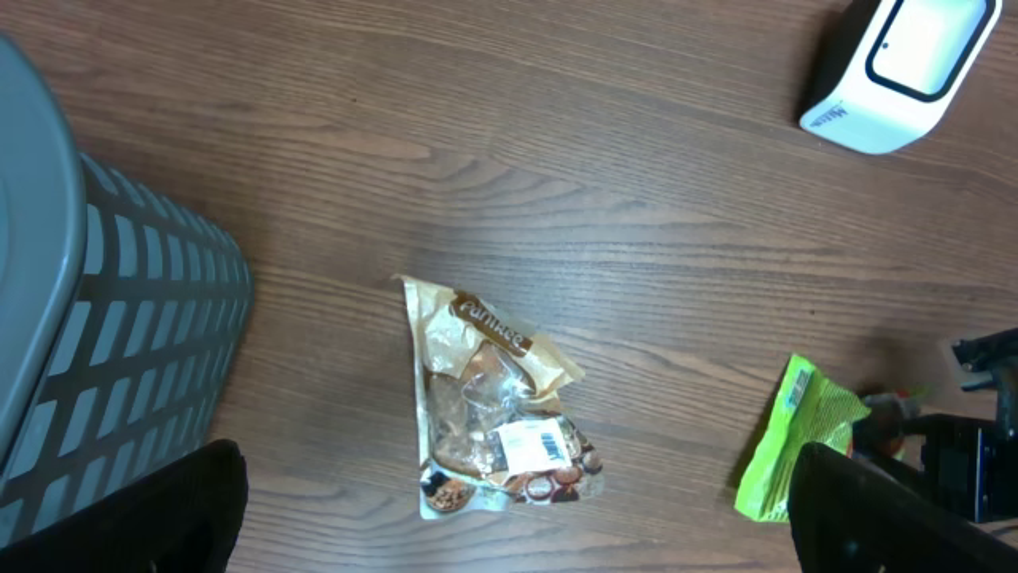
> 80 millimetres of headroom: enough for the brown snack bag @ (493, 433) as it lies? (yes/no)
yes
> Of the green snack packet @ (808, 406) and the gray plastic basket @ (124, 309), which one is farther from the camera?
the green snack packet
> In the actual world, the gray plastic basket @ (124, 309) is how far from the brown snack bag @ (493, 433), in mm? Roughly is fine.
253 millimetres
